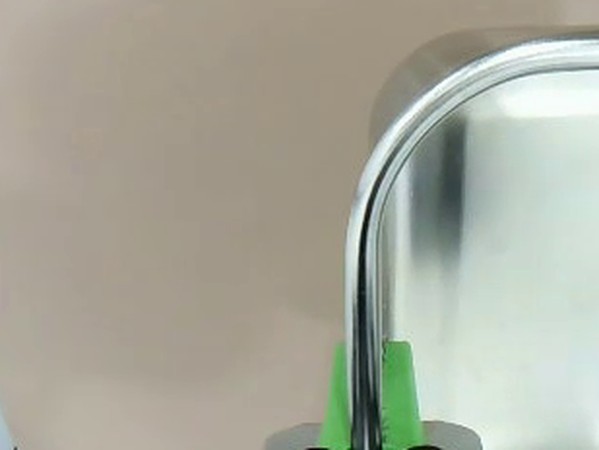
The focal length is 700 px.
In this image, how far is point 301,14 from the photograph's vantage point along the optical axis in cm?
30.9

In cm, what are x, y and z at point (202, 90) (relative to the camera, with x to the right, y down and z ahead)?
(-4.7, -6.4, 33.0)

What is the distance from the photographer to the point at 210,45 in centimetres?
32.0

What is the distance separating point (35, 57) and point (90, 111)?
4.0 cm

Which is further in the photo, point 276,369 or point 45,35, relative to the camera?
point 276,369

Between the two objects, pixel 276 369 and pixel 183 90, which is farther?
pixel 276 369

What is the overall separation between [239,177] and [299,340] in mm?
98

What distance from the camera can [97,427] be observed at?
429 millimetres

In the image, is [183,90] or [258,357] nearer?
[183,90]

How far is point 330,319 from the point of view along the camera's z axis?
1.223ft

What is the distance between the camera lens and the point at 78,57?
330mm

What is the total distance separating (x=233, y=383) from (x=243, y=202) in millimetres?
113

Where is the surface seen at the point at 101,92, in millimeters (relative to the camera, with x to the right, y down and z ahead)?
(-99, -64, 336)

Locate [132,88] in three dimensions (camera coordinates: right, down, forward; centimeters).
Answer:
(-8.2, -6.5, 33.3)

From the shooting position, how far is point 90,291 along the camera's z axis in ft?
1.264

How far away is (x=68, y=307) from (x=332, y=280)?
0.155 metres

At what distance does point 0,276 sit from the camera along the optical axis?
1.276 feet

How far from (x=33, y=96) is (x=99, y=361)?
0.160 metres

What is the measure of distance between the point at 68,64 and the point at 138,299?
0.433 ft

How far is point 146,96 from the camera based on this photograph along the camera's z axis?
0.334m

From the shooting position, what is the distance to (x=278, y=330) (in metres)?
0.380
